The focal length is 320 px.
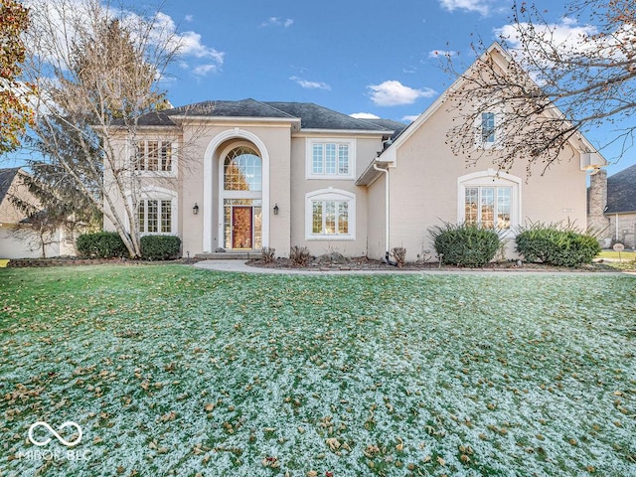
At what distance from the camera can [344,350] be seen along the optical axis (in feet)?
13.6

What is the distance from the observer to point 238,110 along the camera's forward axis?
13688mm

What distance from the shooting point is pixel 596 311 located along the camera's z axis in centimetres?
570

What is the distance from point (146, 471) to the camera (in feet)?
7.41

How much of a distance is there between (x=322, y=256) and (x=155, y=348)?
32.2 ft

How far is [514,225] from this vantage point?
11.6 metres

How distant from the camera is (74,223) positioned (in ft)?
59.2

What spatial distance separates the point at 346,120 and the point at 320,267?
873 cm

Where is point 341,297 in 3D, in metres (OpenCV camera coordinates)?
(0.47, 1.20, 6.42)

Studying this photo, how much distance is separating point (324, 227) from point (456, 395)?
11792mm

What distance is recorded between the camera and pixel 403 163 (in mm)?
11320

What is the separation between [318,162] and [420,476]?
44.7 ft

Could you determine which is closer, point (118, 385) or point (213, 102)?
point (118, 385)

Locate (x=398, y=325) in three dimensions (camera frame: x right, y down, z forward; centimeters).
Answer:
(128, 137, 499)

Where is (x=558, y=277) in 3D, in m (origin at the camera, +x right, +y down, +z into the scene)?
(6.45, 1.05, 8.47)

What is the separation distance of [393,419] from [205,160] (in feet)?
42.5

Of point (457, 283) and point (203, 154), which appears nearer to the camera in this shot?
point (457, 283)

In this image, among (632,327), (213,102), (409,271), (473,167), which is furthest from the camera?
(213,102)

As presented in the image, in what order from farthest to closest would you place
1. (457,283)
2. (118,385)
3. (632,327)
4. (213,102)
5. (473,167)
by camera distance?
1. (213,102)
2. (473,167)
3. (457,283)
4. (632,327)
5. (118,385)

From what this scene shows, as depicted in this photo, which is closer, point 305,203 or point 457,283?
point 457,283

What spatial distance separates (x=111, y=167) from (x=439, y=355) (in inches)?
520

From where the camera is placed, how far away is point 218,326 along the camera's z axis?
16.2 feet

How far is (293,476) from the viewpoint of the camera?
224cm
